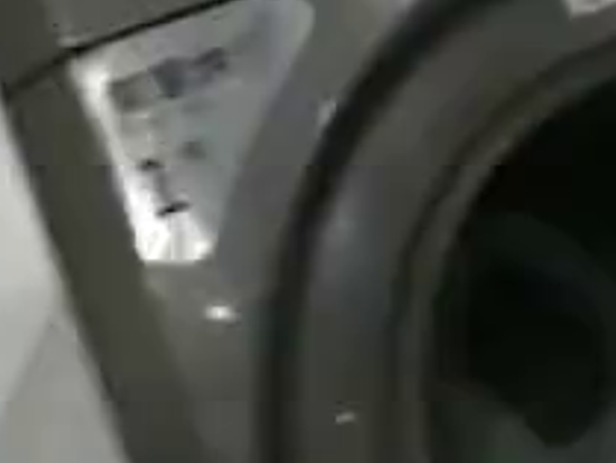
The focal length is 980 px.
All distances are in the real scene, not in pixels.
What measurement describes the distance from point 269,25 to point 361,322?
0.16m

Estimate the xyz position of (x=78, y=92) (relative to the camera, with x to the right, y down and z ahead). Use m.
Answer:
(-0.111, -0.066, 0.481)

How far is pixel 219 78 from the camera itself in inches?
19.19

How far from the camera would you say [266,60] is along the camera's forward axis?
49.2 cm

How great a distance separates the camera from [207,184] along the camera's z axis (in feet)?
1.56

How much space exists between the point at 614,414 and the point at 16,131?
37.4 centimetres

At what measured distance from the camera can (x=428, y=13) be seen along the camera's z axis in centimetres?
50.7

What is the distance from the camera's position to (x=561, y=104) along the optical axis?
0.52m

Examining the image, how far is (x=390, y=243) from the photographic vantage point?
18.86 inches

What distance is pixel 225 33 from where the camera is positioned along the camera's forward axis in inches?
19.42

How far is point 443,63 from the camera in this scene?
0.50m

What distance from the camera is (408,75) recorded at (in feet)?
1.63

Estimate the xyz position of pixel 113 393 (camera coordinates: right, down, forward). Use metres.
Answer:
(-0.092, 0.077, 0.461)

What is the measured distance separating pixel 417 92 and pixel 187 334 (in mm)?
167

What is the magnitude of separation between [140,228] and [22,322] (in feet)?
2.28

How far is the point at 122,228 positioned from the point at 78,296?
40 mm

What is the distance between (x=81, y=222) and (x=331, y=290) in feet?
0.41

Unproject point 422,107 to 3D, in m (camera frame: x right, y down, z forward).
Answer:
(0.058, -0.062, 0.494)
